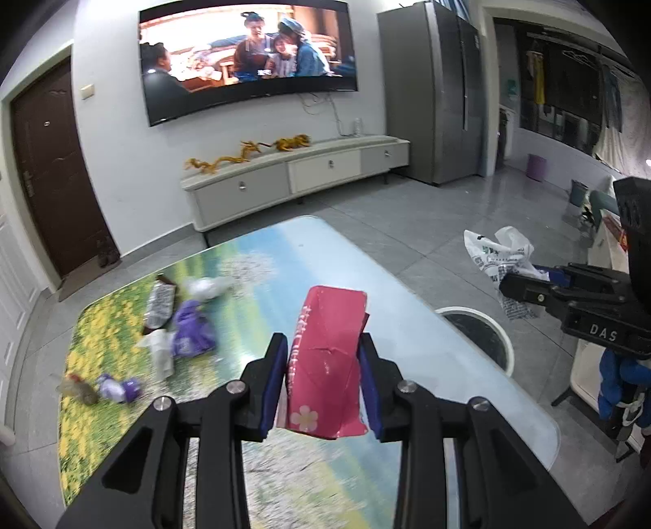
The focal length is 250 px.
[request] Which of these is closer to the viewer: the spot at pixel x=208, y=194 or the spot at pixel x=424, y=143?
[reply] the spot at pixel x=208, y=194
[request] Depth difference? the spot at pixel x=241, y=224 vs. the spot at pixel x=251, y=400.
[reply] 1.52 m
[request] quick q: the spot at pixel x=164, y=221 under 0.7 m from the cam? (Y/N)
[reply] N
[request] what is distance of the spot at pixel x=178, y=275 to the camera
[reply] 0.41 m
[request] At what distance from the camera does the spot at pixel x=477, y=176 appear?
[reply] 2.21 m
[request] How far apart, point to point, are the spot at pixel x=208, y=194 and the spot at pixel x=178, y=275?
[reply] 1.02 m
